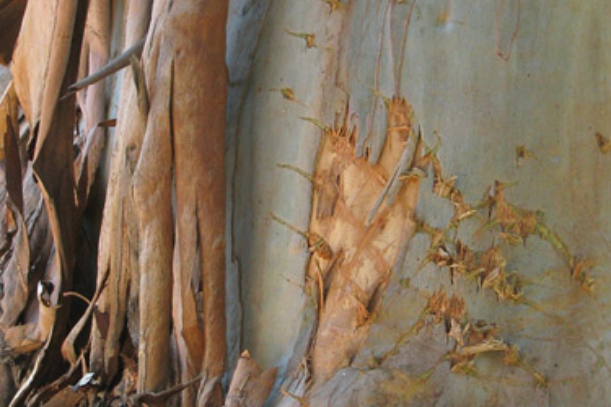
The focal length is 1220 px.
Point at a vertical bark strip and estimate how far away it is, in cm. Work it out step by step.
Pixel: (155, 235)
Edges: (152, 391), (165, 49)
Apparent size = √((165 − 152)² + (391 − 49)²) = 342 px
Actual size ≈ 39.2 cm
Distance from the camera = focal length × actual size / apparent size = 1220 × 39.2 / 342 = 139.8 cm
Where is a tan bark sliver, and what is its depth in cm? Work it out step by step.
Pixel: (357, 235)
Edges: (318, 385), (390, 101)
Apparent size = √((390 − 318)² + (385 − 101)²) = 293 px
Actual size ≈ 32.9 cm
Distance from the camera = focal length × actual size / apparent size = 1220 × 32.9 / 293 = 137.0 cm
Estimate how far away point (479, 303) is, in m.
1.366
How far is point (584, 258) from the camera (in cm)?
139.7
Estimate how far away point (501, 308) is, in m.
1.369
